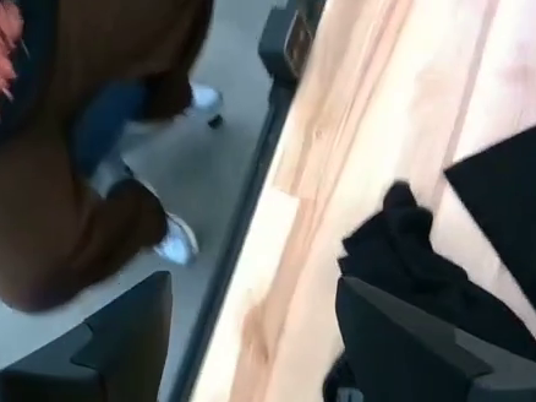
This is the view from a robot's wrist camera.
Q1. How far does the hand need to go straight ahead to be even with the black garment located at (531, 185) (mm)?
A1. 163

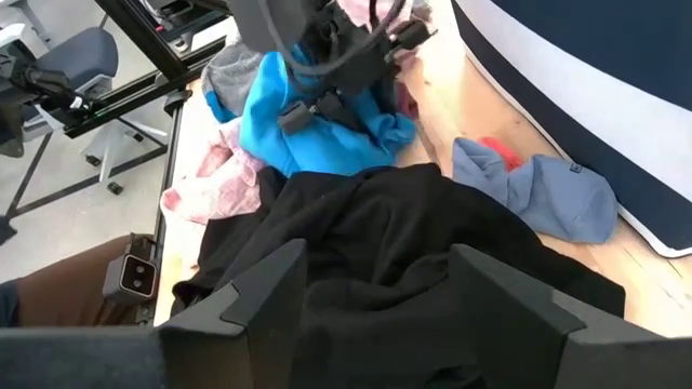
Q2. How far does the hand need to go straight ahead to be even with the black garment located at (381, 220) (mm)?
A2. 142

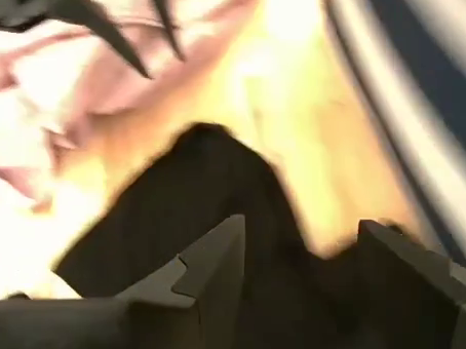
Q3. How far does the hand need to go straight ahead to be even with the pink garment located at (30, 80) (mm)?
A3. 238

